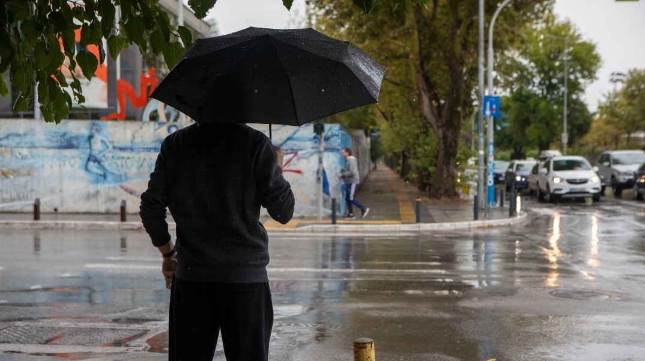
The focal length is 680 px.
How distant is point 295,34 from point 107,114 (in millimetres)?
28317

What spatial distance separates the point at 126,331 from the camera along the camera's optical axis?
611 centimetres

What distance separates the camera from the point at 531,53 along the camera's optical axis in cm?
6106

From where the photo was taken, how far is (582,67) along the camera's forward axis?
59.8 metres

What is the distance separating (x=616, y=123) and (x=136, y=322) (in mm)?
58090

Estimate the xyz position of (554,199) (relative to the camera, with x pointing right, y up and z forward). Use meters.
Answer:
(8.62, -0.70, 25.33)

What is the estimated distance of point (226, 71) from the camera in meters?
3.19

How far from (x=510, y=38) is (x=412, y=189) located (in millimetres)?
9747

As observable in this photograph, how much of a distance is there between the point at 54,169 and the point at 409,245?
37.1ft

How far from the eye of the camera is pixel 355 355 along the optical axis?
3.39m

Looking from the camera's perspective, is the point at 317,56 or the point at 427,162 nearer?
the point at 317,56

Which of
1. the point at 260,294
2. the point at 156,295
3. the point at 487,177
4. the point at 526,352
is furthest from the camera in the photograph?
the point at 487,177

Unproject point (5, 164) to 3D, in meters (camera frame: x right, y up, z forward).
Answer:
(-8.86, 0.44, 19.05)

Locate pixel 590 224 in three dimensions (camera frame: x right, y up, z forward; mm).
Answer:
(6591, -1085, 16766)

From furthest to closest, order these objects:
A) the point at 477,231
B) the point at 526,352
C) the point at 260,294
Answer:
the point at 477,231 → the point at 526,352 → the point at 260,294

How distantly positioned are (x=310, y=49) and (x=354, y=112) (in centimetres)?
3714

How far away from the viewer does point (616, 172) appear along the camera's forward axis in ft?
92.7

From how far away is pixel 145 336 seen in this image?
5973 millimetres

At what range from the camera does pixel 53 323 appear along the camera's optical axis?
20.9 feet

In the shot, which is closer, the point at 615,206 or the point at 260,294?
the point at 260,294

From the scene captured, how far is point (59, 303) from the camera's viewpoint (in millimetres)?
7227

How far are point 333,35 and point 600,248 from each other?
21.6 metres
